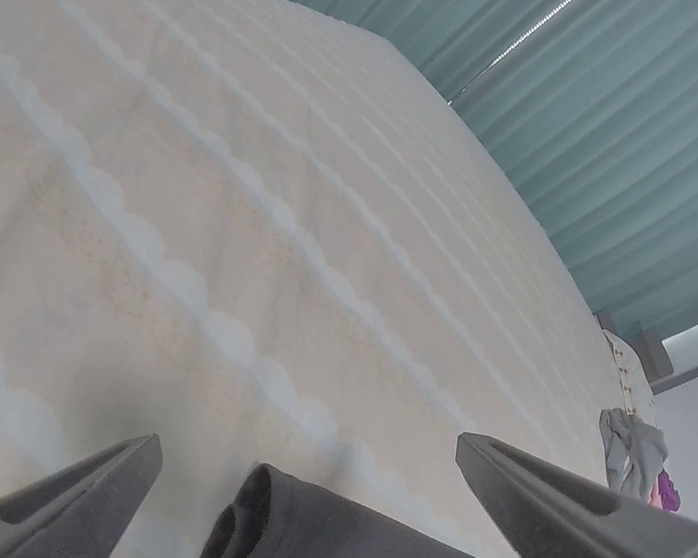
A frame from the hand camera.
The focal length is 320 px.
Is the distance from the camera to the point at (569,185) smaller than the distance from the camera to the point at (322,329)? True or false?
false
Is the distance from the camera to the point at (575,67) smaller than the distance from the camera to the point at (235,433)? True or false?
false
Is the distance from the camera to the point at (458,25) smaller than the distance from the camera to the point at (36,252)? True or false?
false
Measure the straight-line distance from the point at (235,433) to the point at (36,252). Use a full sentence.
The point at (235,433) and the point at (36,252) are 0.10 m apart.
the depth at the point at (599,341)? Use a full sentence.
The camera sees the point at (599,341) at a depth of 0.99 m.
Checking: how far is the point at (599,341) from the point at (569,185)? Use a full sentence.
The distance from the point at (599,341) to the point at (569,185) is 0.72 m.
